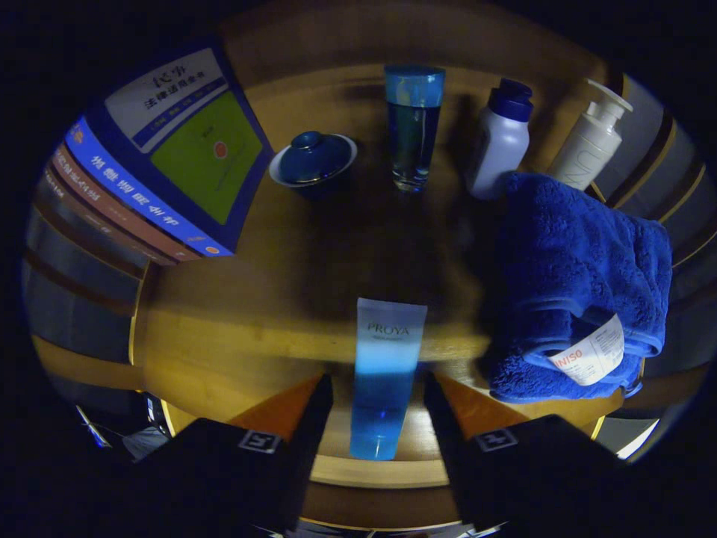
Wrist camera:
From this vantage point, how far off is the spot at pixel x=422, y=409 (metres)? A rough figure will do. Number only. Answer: 0.14
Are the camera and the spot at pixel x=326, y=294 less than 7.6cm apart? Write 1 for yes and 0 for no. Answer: 0
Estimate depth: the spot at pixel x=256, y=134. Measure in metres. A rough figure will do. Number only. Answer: 0.23
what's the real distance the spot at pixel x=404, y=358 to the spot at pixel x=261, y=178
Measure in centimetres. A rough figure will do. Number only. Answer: 26
